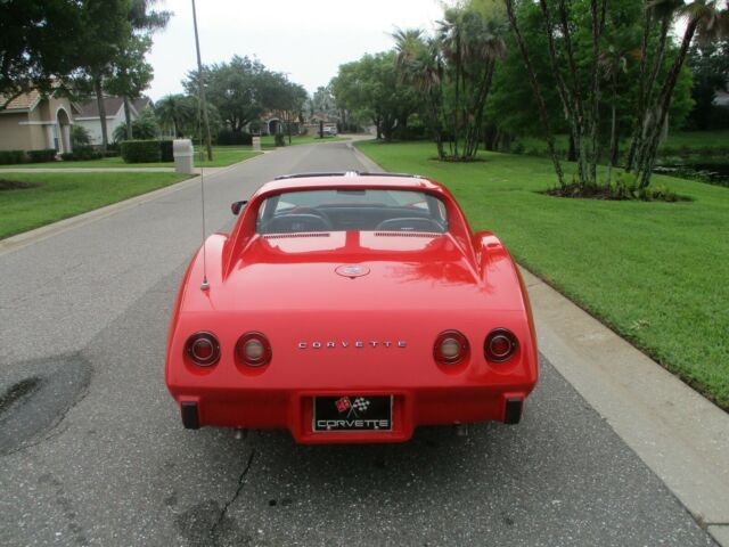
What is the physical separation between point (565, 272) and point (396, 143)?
6227 centimetres

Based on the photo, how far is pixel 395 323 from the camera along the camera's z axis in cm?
266

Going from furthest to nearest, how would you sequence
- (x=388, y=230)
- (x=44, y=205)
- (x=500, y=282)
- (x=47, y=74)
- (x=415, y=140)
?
(x=415, y=140) → (x=47, y=74) → (x=44, y=205) → (x=388, y=230) → (x=500, y=282)

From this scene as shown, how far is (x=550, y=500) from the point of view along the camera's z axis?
2.73 m

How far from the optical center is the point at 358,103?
247ft

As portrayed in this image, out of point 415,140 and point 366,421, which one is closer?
point 366,421

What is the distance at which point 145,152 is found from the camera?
3384 centimetres

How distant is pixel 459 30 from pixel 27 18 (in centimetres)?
1807

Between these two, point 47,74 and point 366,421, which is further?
point 47,74

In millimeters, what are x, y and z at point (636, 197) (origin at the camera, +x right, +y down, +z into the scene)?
(5943, -1657, 13633)

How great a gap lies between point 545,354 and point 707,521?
2010 mm

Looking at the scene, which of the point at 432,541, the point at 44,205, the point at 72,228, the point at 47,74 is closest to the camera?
the point at 432,541

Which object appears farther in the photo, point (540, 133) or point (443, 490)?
point (540, 133)

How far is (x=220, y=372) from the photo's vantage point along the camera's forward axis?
2.62 meters

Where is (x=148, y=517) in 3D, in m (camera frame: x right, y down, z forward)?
(-0.90, 1.02, 2.61)

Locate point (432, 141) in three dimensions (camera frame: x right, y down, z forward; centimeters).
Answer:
(734, -1425, 6750)

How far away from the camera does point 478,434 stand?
336 cm

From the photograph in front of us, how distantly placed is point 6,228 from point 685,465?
10395mm

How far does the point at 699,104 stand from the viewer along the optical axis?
69.4 meters

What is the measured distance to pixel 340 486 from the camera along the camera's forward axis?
9.41 feet

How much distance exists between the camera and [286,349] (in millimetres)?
2615

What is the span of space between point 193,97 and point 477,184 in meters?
38.2

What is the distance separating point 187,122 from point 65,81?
28.6 meters
